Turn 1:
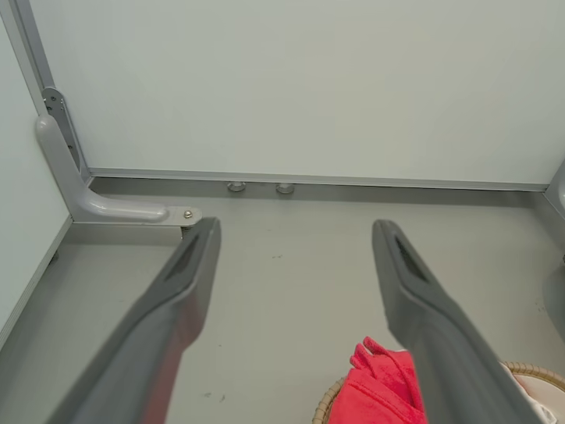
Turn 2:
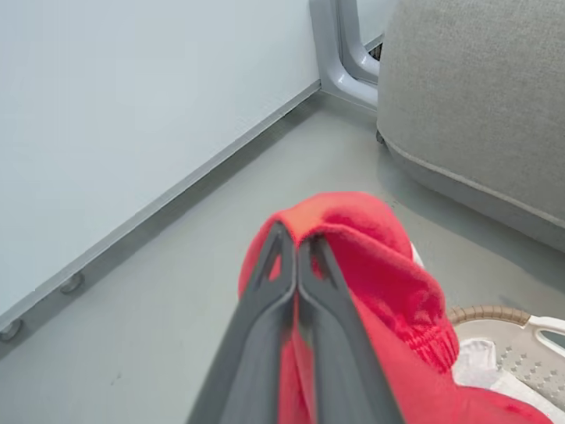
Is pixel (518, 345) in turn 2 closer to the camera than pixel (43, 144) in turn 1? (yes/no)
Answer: yes
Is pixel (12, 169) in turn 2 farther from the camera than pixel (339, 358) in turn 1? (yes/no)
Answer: no
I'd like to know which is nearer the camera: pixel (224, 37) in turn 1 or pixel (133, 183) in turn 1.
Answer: pixel (224, 37) in turn 1
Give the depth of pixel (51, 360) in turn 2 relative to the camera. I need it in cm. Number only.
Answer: 51.1
